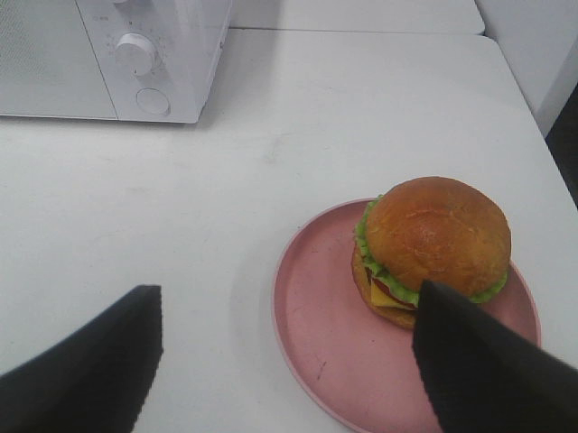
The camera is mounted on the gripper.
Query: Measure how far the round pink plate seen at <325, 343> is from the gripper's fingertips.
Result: 25.8 centimetres
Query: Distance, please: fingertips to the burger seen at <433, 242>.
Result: 21.5 centimetres
